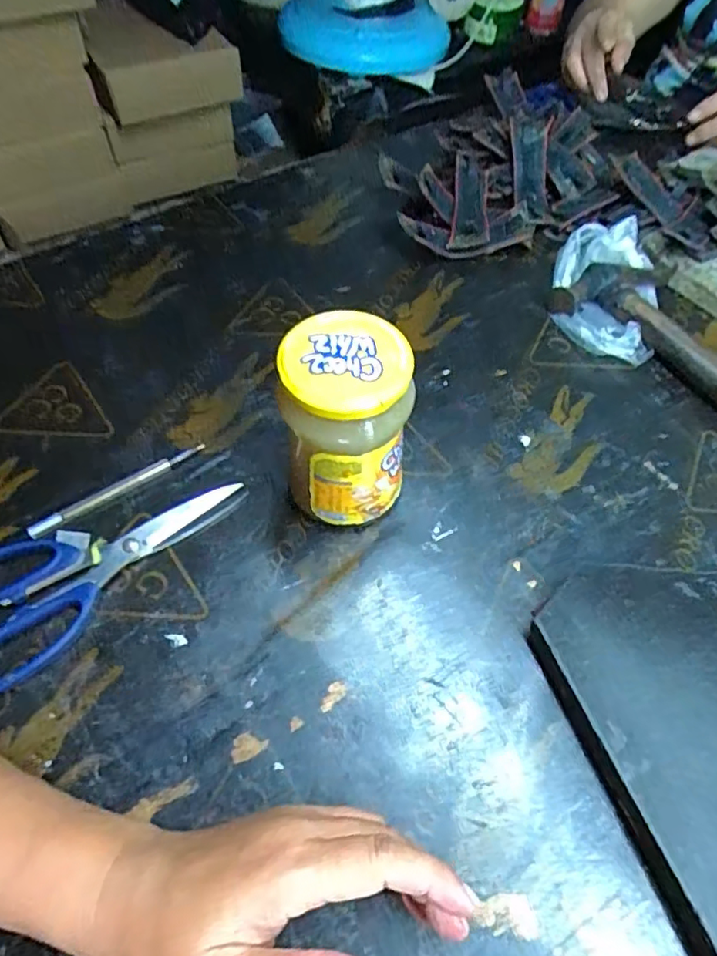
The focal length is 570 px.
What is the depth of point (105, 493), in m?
0.402
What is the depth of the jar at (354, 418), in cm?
35.7
